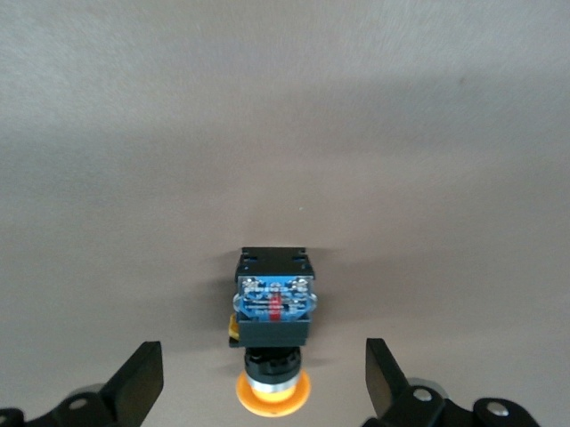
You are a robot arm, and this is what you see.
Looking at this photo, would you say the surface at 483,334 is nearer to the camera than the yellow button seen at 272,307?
No.
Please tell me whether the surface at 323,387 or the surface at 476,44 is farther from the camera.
The surface at 323,387.
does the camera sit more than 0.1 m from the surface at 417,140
Yes.
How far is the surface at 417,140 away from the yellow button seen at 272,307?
0.10 m.
